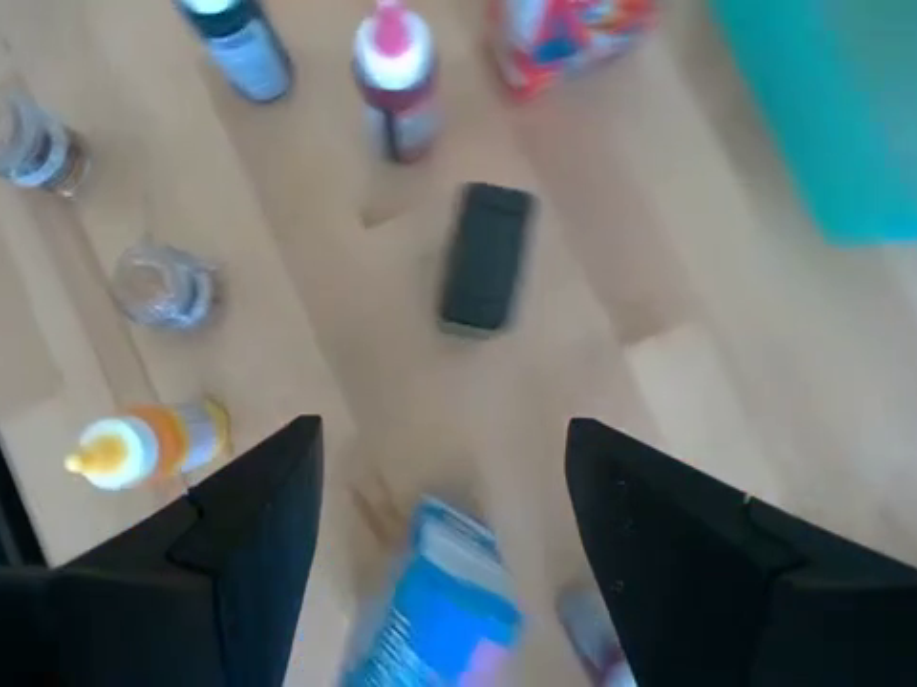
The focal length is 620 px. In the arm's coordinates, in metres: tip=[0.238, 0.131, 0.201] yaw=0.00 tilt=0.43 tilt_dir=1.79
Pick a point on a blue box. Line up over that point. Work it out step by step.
Blue box: at (442, 602)
Where the gripper would land: (455, 399)
Offset right in the image ≈ -0.004 m
Offset up in the image ≈ -0.060 m
Image right, in the arm's axes = (cos(yaw), sin(yaw)) = (cos(0.00), sin(0.00)) = (1.000, 0.000)
Image up, in the arm's axes = (-sin(yaw), cos(yaw)) = (0.000, 1.000)
Move = offset right * image right + offset up * image up = -0.004 * (1.000, 0.000) + (-0.060) * (0.000, 1.000) = (-0.004, -0.060) m
Goal = tip + move = (0.238, 0.131) + (-0.004, -0.060) = (0.234, 0.071) m
Length of the move = sqrt((-0.004)^2 + (-0.060)^2) = 0.060 m
Lined up before the move (within 0.02 m)? 0.060 >= 0.02, so no
